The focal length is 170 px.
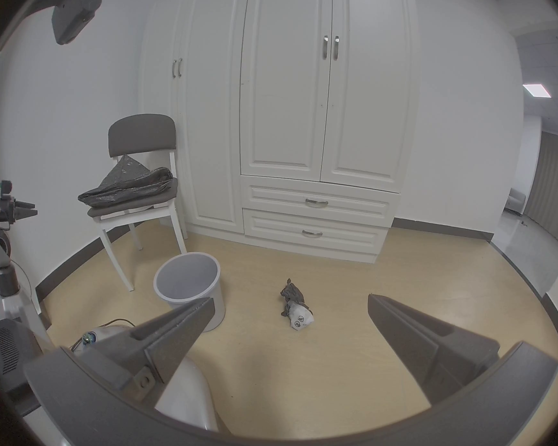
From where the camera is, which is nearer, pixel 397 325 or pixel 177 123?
pixel 397 325

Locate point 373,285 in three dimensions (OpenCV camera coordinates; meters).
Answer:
(0.484, 0.325, 0.761)

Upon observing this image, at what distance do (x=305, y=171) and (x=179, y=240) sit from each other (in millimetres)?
658

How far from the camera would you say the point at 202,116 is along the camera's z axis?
72.9 cm

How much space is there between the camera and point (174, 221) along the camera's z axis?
2.135 ft

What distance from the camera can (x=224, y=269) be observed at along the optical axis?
0.860 metres

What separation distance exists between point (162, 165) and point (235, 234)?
66.5cm

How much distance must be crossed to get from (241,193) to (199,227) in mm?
453

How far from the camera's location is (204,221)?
1051 mm

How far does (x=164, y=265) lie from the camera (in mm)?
525

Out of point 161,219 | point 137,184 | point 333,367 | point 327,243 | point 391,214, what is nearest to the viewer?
point 333,367

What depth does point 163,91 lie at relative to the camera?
69.5 cm

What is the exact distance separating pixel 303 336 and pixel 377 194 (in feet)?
2.237

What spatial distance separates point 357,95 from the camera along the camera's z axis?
1.749 feet

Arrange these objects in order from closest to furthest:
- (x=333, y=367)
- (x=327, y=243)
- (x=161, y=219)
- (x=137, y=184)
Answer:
(x=333, y=367)
(x=137, y=184)
(x=327, y=243)
(x=161, y=219)

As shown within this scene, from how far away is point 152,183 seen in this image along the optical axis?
533 millimetres

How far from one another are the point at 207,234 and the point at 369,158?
107.5 cm

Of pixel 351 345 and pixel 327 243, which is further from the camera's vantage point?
pixel 327 243

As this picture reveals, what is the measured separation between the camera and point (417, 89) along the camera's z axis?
43.5 centimetres

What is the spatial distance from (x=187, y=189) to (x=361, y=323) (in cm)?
116.6

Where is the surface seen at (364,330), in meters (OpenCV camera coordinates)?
(0.335, 0.433, 0.555)

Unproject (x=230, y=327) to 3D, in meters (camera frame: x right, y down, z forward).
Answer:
(-0.191, 0.404, 0.578)

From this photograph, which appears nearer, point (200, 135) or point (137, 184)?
point (137, 184)
